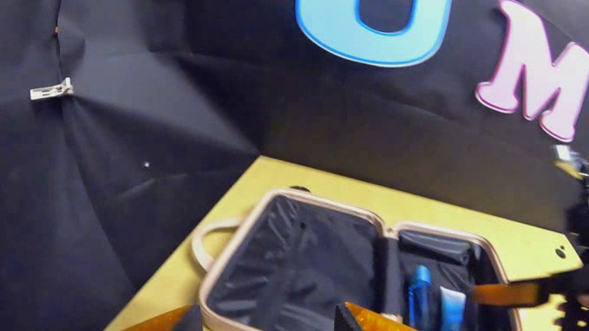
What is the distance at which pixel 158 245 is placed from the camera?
0.647 meters

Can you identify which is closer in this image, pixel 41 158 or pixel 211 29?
pixel 41 158

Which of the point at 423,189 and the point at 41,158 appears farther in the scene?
the point at 423,189

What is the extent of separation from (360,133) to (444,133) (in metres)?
0.199

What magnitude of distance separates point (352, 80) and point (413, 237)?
0.368 metres

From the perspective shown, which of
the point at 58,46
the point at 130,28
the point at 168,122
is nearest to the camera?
the point at 58,46

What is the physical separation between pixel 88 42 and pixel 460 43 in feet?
2.449

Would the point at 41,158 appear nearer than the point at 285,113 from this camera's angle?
Yes

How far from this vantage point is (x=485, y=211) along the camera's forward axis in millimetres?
667

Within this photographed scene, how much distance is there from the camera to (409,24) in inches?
16.90

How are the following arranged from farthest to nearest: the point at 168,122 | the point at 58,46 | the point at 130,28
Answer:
1. the point at 168,122
2. the point at 130,28
3. the point at 58,46

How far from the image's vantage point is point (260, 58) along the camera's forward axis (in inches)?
21.14

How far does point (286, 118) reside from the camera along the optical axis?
642mm

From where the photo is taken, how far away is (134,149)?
1.886 ft

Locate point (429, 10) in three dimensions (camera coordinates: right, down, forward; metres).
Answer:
(0.264, -0.337, 0.406)

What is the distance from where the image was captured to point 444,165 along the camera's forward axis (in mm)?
618

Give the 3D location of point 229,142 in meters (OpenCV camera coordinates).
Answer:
(-0.169, -0.070, 0.711)

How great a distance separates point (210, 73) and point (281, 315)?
1.841 feet

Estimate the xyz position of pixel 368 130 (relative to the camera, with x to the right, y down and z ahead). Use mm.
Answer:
(168, -92, 613)

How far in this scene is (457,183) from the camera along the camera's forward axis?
2.100 ft

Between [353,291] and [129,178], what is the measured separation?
563 millimetres

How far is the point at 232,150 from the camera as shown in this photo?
725 mm

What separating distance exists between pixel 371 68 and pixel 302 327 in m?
0.509
